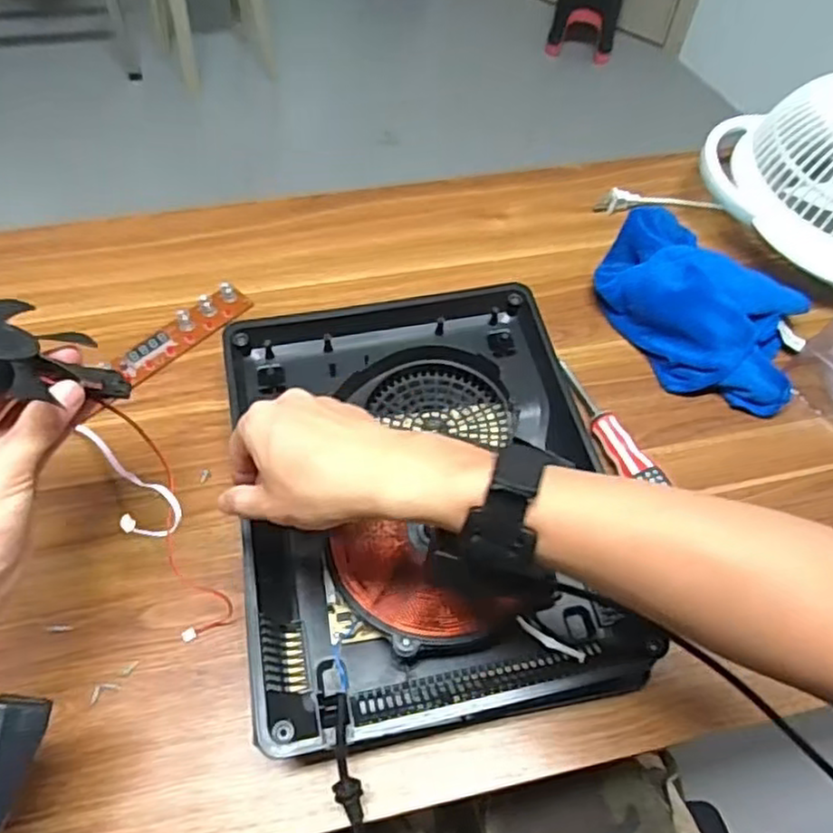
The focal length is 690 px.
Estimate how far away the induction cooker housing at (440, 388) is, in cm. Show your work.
Opposite edges: (404, 300), (464, 726)
Physical size ≈ 33.7 cm
Size in pixels = √((464 - 404)² + (726 - 300)²) = 430 px
Depth = focal length · physical size / size in pixels = 690 · 33.7 / 430 = 54.1 cm
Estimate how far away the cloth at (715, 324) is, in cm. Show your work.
Opposite edges: (593, 272), (792, 395)
Physical size ≈ 22.1 cm
Size in pixels = √((792 - 593)² + (395 - 272)²) = 234 px
Depth = focal length · physical size / size in pixels = 690 · 22.1 / 234 = 65.2 cm
